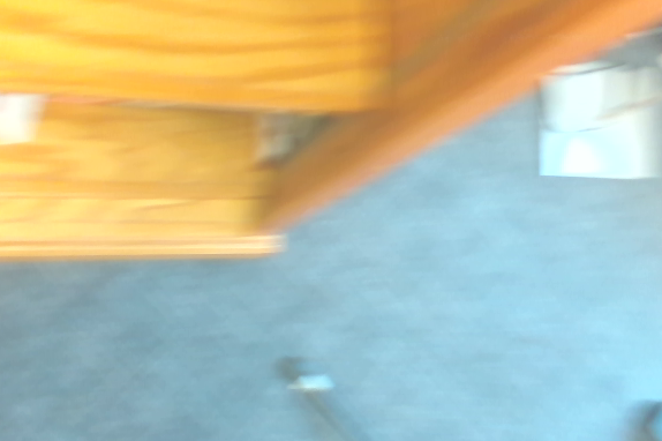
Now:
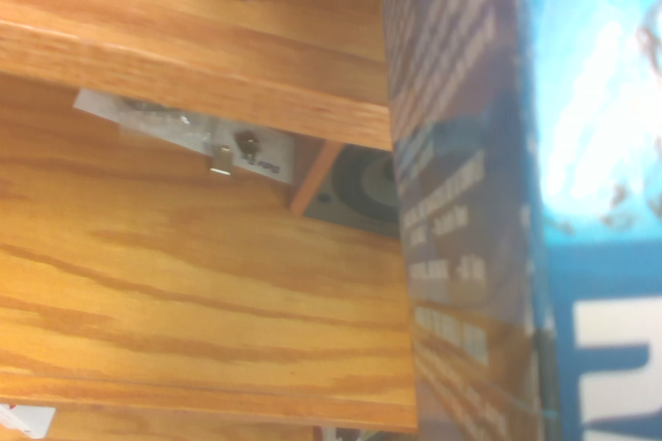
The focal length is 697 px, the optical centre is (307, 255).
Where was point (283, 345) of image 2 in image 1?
[200, 42]
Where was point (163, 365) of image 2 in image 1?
[100, 59]
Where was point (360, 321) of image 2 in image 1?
[267, 20]
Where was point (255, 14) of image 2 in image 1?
out of view
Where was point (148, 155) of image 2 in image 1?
out of view
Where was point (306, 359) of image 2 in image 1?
[221, 54]
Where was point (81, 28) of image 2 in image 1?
out of view
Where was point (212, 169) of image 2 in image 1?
out of view
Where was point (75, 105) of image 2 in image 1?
out of view
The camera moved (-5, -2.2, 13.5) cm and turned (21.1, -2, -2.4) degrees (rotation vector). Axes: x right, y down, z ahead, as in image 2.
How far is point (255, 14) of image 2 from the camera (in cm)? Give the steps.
Same point in image 1: out of view, so can't triangulate
Depth by eye ≈ 20.3 cm
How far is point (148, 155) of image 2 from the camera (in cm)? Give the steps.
Same point in image 1: out of view, so can't triangulate
Depth by eye ≈ 54.5 cm
